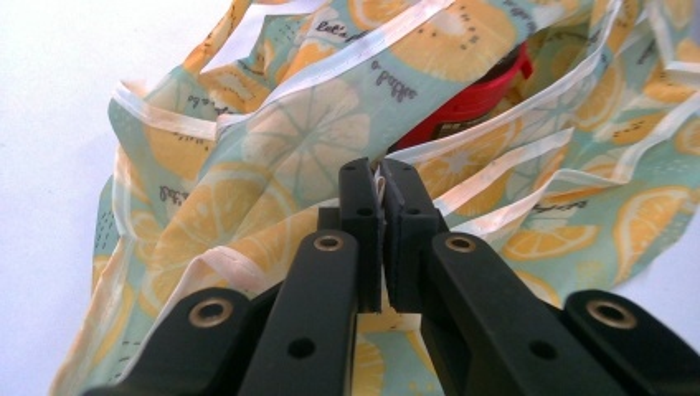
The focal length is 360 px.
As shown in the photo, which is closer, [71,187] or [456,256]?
[456,256]

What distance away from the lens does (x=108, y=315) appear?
125mm

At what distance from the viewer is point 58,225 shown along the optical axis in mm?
165

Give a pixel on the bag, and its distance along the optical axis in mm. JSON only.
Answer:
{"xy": [288, 141], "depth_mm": 110}

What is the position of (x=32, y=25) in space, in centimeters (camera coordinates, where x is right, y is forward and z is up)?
(-19.8, 22.2, 10.8)

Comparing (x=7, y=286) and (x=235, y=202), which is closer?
(x=235, y=202)

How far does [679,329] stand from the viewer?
16.4cm

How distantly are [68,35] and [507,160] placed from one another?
0.265 m

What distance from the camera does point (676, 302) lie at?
17.0cm

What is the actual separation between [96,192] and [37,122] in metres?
0.059

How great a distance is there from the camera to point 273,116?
0.108 meters

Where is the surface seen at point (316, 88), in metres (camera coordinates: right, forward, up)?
(-0.010, 0.106, 0.033)

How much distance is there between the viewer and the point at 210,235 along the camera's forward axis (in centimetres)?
11.7

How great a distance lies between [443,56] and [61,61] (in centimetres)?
22.4

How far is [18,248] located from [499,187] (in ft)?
0.695

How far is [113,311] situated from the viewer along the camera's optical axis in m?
0.126

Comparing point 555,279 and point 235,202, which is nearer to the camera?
point 235,202

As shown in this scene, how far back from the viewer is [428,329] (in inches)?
3.06
